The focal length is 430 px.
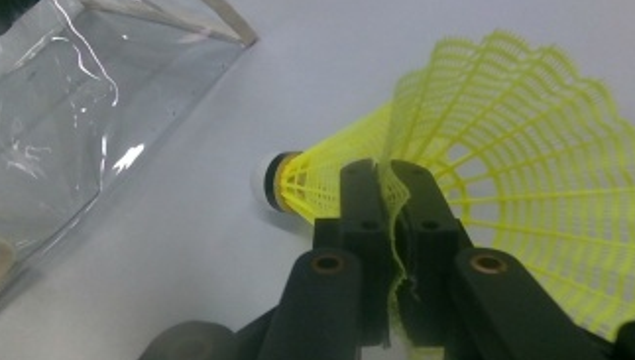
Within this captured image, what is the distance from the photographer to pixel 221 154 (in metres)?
0.230

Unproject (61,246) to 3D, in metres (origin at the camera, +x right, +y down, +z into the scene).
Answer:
(-0.130, 0.034, 0.225)

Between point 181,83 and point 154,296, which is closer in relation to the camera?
point 154,296

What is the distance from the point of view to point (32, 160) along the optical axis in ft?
0.897

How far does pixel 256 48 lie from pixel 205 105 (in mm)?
52

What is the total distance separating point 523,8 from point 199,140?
194 mm

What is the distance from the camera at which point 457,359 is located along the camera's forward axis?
73mm

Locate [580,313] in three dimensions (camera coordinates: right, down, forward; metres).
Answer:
(0.080, 0.041, 0.126)

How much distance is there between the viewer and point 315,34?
0.876 ft

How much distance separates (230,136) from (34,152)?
13.7 centimetres

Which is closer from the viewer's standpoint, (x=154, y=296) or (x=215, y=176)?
(x=154, y=296)

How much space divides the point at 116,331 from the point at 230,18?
0.600ft

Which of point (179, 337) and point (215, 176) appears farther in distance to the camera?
point (215, 176)

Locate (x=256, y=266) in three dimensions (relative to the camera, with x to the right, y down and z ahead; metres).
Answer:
(-0.026, 0.037, 0.185)

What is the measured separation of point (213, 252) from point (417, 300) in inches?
5.27

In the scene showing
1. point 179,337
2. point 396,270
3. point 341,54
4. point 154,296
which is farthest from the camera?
point 341,54

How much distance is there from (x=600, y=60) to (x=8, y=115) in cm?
37.2

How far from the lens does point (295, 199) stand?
0.554ft

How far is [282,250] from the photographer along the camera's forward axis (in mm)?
186

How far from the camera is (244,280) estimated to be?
183 mm

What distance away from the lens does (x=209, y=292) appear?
0.185m

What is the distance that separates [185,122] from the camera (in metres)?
0.254

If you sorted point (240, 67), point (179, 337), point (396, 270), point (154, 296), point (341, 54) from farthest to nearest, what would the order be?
point (240, 67) > point (341, 54) > point (154, 296) > point (396, 270) > point (179, 337)
